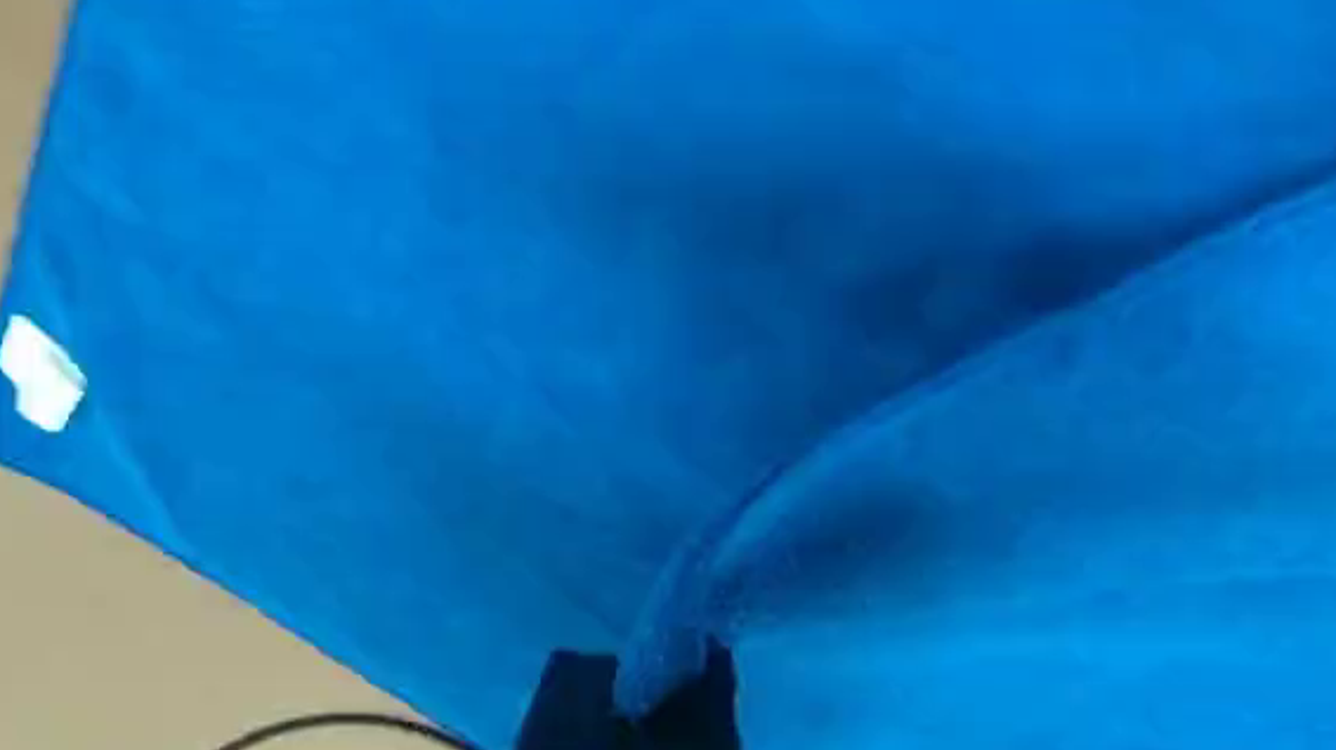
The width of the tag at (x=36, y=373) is 31 mm.
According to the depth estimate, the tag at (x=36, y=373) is 299 mm from the camera.
